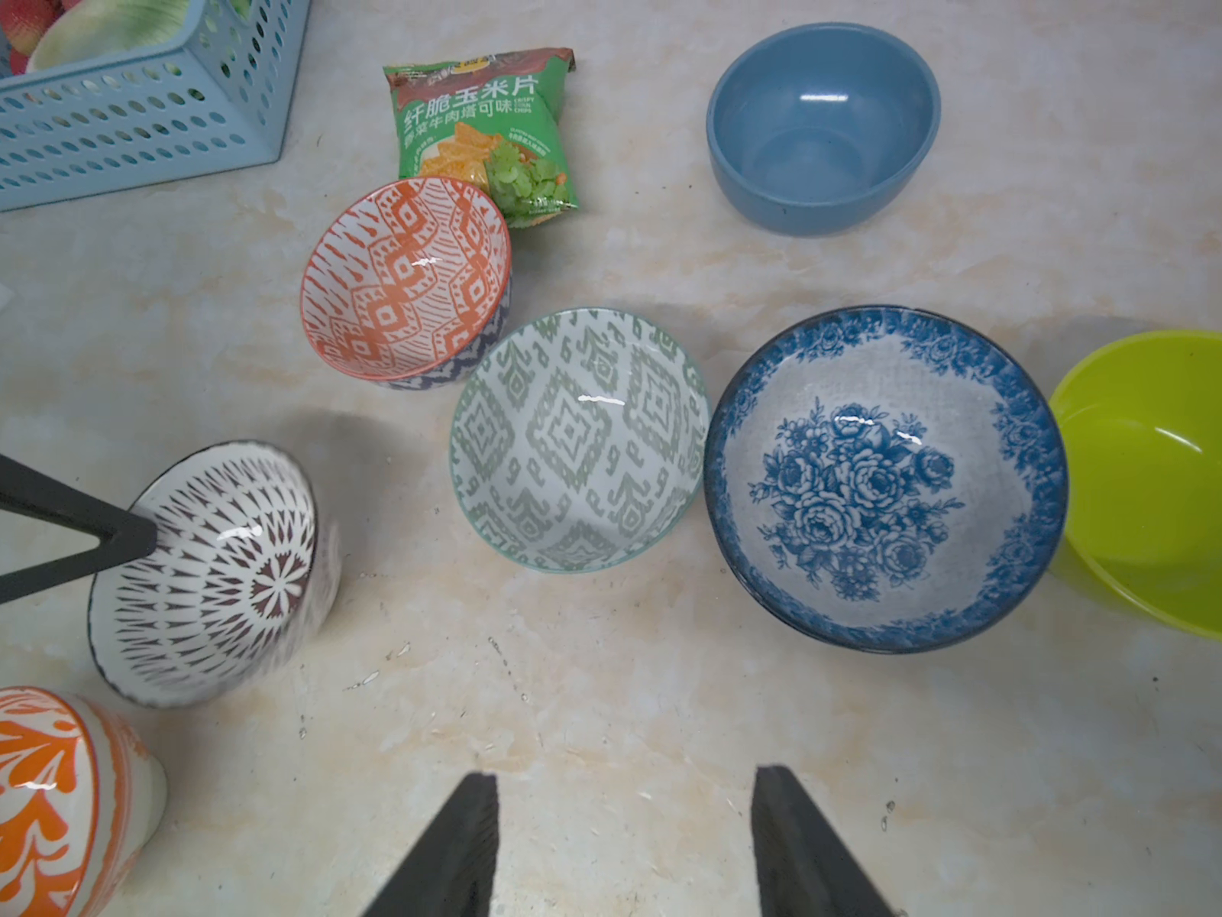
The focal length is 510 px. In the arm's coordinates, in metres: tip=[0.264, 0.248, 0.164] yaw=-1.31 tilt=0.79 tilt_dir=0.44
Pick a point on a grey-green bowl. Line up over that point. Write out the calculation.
Grey-green bowl: at (580, 441)
Spot straight below the gripper: (675, 705)
Error right in the picture ≈ -0.043 m
Error up in the picture ≈ 0.117 m
Picture right, in the arm's axes = (cos(yaw), sin(yaw)) = (cos(-1.31), sin(-1.31)) = (0.258, -0.966)
Picture up, in the arm's axes = (-sin(yaw), cos(yaw)) = (0.966, 0.258)
Move = error right · picture right + error up · picture up = -0.043 · (0.258, -0.966) + 0.117 · (0.966, 0.258) = (0.102, 0.072) m
Target = tip + move = (0.264, 0.248) + (0.102, 0.072) = (0.366, 0.320) m
Distance to move = √(0.102² + 0.072²) = 0.125 m
Lined up before moving (within 0.02 m)? 0.125 ≥ 0.02, so no
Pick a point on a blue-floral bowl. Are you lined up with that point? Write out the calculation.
Blue-floral bowl: at (887, 475)
Spot straight below the gripper: (675, 705)
Error right in the picture ≈ 0.094 m
Error up in the picture ≈ 0.089 m
Picture right, in the arm's axes = (cos(yaw), sin(yaw)) = (cos(-1.31), sin(-1.31)) = (0.258, -0.966)
Picture up, in the arm's axes = (-sin(yaw), cos(yaw)) = (0.966, 0.258)
Move = error right · picture right + error up · picture up = 0.094 · (0.258, -0.966) + 0.089 · (0.966, 0.258) = (0.110, -0.068) m
Target = tip + move = (0.264, 0.248) + (0.110, -0.068) = (0.374, 0.180) m
Distance to move = √(0.110² + (-0.068)²) = 0.129 m
Lined up (within 0.02 m)? 0.129 ≥ 0.02, so no
